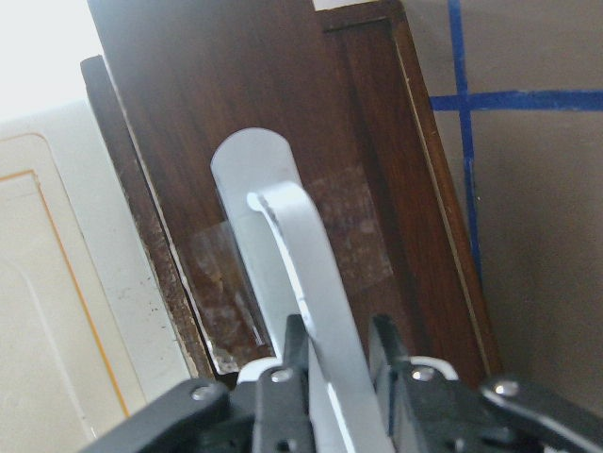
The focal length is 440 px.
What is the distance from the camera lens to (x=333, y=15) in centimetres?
27.5

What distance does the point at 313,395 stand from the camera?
0.493 feet

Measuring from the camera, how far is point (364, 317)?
0.549ft

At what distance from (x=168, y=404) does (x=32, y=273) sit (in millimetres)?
179

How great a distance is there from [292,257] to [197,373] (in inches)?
6.37

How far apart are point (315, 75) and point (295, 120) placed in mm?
19

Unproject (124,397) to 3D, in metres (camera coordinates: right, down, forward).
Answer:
(-0.104, 0.097, 0.248)

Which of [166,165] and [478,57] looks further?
[478,57]

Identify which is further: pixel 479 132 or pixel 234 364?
pixel 479 132

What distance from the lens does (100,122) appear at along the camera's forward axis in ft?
0.784

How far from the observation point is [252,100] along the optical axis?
15.4cm

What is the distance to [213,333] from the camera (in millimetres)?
157

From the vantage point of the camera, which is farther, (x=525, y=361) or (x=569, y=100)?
(x=525, y=361)

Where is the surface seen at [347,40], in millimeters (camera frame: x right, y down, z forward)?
(24, -117, 281)

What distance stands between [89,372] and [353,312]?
165 millimetres

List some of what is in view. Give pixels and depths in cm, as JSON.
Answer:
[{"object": "white bar", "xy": [301, 256], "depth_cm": 12.4}]

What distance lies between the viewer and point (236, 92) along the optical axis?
0.153 m

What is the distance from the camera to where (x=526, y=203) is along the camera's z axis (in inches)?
9.97
